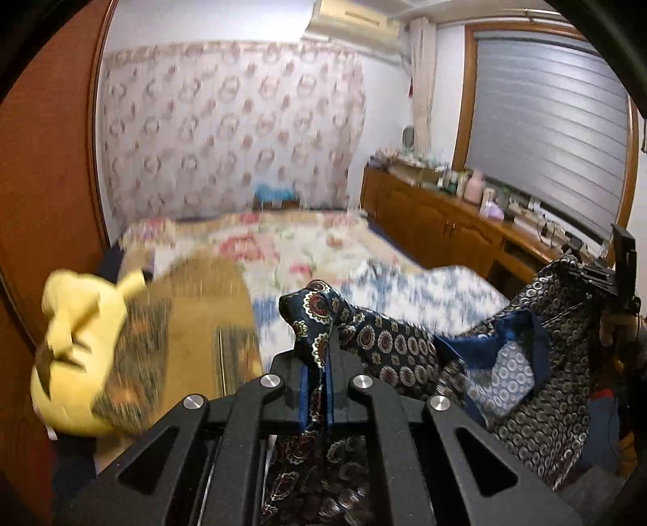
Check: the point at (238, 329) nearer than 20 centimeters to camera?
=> No.
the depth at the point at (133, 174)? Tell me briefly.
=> Close to 144.6 centimeters.
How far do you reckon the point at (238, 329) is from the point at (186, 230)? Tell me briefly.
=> Best guess: 110.8 centimeters.
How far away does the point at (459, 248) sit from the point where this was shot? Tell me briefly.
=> Looks like 139.8 centimeters.
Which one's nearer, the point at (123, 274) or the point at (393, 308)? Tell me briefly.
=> Should be the point at (393, 308).
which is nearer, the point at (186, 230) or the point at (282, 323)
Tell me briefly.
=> I'd say the point at (282, 323).
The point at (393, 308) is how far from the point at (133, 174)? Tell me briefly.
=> Roughly 204.1 centimeters in a straight line.
